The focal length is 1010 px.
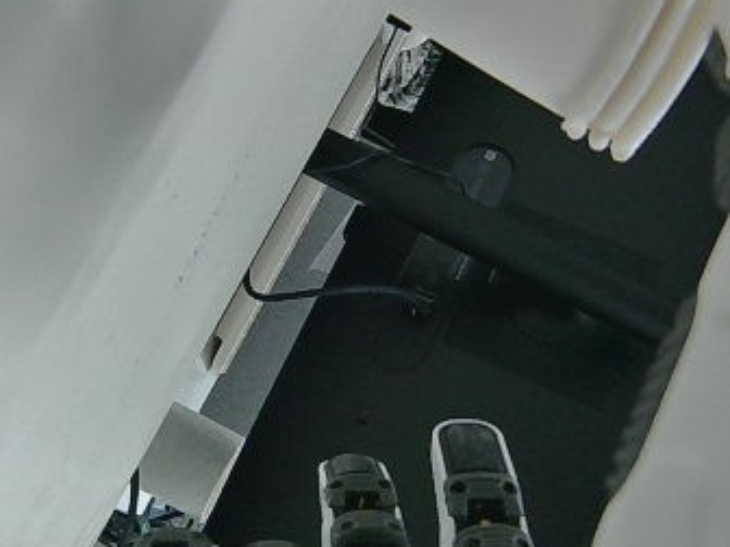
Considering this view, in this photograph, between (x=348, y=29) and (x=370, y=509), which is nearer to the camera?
(x=370, y=509)

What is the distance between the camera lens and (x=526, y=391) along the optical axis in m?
0.723

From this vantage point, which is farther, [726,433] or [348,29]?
[348,29]

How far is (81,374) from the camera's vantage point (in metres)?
0.339

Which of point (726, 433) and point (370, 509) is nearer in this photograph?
point (726, 433)

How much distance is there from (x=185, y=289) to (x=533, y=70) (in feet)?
0.756

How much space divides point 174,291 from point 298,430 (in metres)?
0.331

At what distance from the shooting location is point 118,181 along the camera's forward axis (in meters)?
0.283

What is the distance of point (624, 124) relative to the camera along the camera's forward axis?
0.772 feet

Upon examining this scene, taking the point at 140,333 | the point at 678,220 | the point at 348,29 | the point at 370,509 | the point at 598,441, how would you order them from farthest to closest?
the point at 678,220 > the point at 598,441 > the point at 348,29 > the point at 140,333 > the point at 370,509

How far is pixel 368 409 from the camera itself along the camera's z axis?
28.53 inches

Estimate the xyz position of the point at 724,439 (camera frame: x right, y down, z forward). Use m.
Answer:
(0.030, 0.014, 0.088)

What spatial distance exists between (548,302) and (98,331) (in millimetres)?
463

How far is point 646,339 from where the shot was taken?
68.2cm

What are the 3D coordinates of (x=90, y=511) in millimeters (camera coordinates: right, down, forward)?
(-126, 110, 452)

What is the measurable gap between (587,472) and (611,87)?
522 mm

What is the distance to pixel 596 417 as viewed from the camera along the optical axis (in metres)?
0.716

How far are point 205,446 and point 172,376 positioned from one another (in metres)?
0.380

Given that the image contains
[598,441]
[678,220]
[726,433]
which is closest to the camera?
[726,433]

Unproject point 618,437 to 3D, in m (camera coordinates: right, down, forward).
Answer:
(0.175, 0.114, 0.713)

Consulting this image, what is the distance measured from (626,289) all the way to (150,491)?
437 mm

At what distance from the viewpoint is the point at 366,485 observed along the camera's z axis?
0.683 ft

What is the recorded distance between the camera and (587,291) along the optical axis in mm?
670
